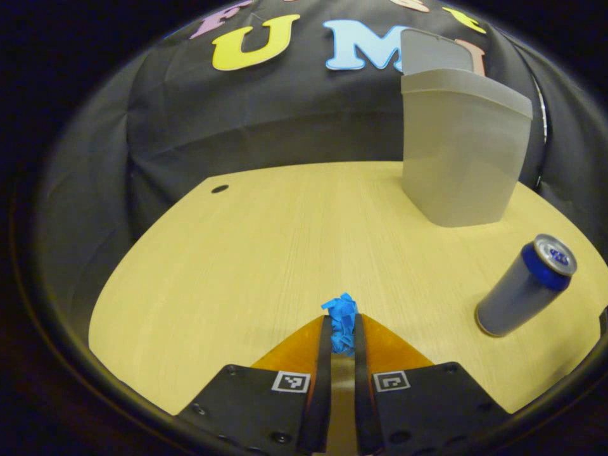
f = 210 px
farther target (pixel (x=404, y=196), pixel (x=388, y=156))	Pixel (x=388, y=156)
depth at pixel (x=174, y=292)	253 mm
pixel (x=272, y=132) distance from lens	646 mm
